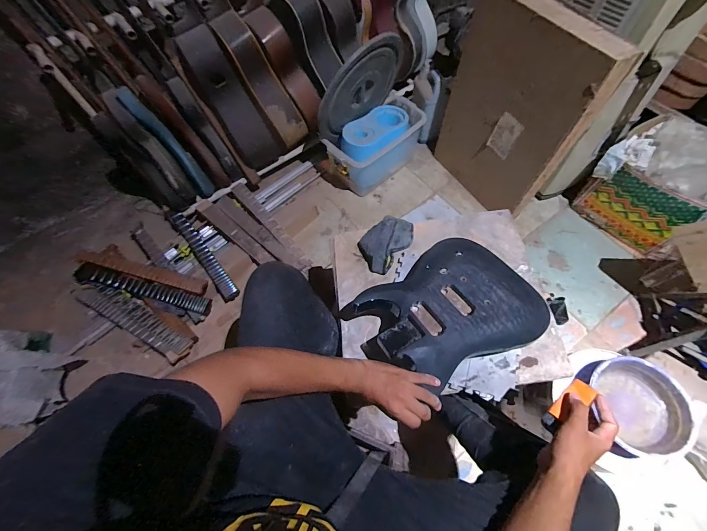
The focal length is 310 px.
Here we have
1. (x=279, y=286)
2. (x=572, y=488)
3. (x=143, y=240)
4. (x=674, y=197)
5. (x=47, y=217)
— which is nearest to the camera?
(x=572, y=488)

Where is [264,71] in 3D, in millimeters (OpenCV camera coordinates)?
(-330, -717, 1151)

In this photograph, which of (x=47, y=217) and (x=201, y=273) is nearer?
(x=201, y=273)

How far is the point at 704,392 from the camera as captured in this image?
3.364 ft

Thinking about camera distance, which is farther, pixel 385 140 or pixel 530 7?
pixel 385 140

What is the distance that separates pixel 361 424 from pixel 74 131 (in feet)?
4.950

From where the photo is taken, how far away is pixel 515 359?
691 millimetres

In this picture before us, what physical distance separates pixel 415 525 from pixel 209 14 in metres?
1.424

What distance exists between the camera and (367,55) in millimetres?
1060

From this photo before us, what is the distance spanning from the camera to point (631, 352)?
101.3 cm

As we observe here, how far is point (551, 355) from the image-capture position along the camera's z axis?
69.6cm

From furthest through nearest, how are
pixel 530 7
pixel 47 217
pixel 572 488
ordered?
pixel 47 217 > pixel 530 7 > pixel 572 488

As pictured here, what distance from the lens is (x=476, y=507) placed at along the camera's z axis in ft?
1.515

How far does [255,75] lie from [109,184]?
867mm

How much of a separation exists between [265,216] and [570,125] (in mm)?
1061

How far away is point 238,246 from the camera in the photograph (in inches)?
47.66

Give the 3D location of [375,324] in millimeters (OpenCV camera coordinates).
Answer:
(53, 141, 751)

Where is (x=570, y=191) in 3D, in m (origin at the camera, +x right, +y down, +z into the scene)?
(0.913, -0.312, 1.309)

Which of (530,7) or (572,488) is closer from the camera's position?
(572,488)

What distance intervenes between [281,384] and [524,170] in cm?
105.9

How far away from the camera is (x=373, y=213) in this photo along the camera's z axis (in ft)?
4.515

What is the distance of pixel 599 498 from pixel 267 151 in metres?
1.392

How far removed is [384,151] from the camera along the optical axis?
1282 mm
